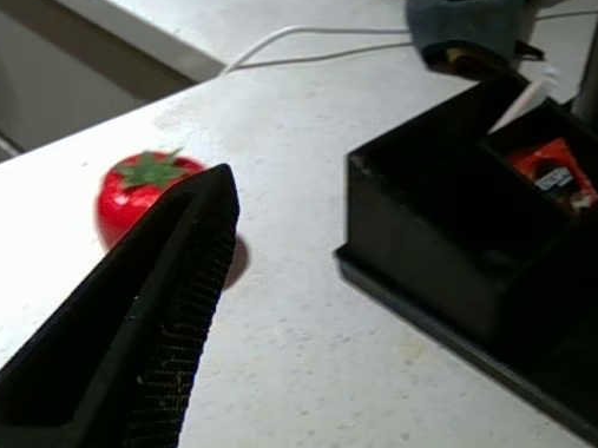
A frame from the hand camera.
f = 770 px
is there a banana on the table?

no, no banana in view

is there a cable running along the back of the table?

yes, a thin white cable runs across the back.

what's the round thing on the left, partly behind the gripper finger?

a red tomato with a green top

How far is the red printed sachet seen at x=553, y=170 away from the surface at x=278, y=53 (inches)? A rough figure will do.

approximately 13 inches

